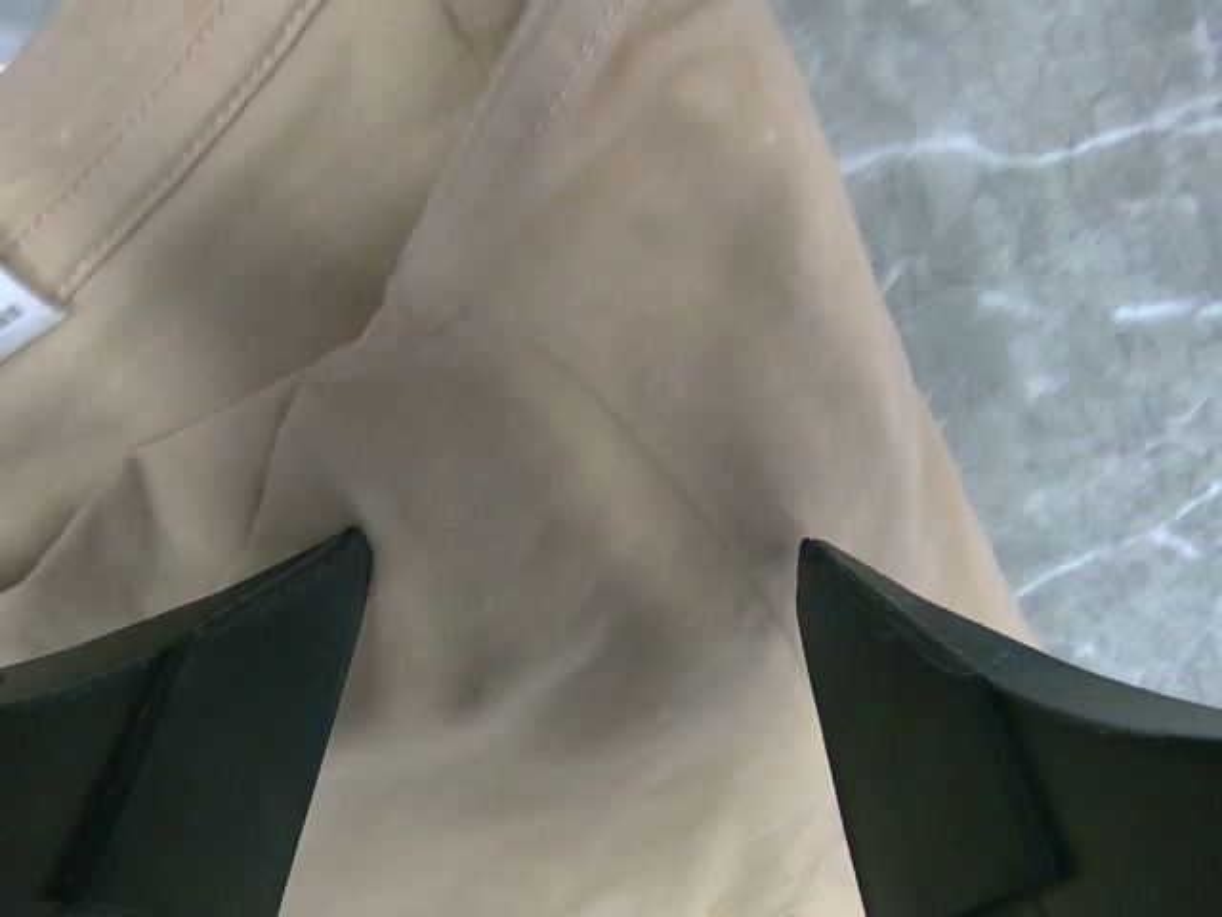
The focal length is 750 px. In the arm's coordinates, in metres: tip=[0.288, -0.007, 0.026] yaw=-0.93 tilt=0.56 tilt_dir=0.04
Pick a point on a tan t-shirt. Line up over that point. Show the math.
Tan t-shirt: at (493, 285)
Where the gripper would land: (562, 524)
Offset right in the image ≈ -0.011 m
Offset up in the image ≈ 0.051 m
Image right, in the arm's axes = (cos(yaw), sin(yaw)) = (cos(-0.93), sin(-0.93)) = (0.598, -0.802)
Image up, in the arm's axes = (-sin(yaw), cos(yaw)) = (0.802, 0.598)
Move = offset right × image right + offset up × image up = -0.011 × (0.598, -0.802) + 0.051 × (0.802, 0.598) = (0.034, 0.039) m
New position = tip + move = (0.288, -0.007) + (0.034, 0.039) = (0.322, 0.032) m
Distance to move = √(0.034² + 0.039²) = 0.052 m
Lined up already (within 0.02 m)? 0.052 ≥ 0.02, so no
